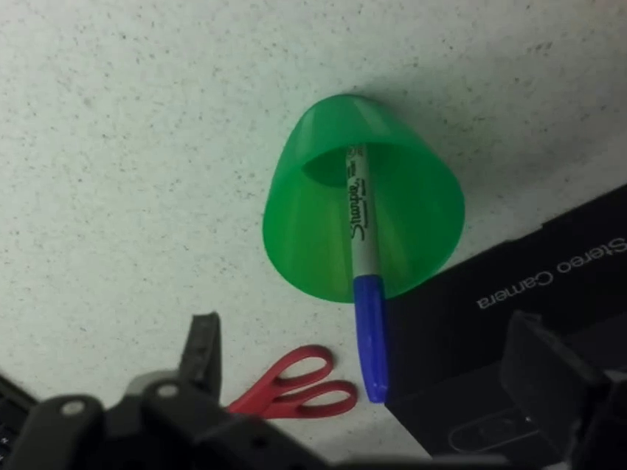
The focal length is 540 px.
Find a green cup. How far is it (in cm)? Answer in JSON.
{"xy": [309, 243], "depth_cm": 24.9}
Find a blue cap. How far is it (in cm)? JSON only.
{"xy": [372, 336], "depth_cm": 21.3}
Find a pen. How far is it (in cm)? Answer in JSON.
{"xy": [365, 266], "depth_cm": 22.3}
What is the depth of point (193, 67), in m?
0.25
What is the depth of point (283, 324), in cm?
35.5
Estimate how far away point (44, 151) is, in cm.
28.0
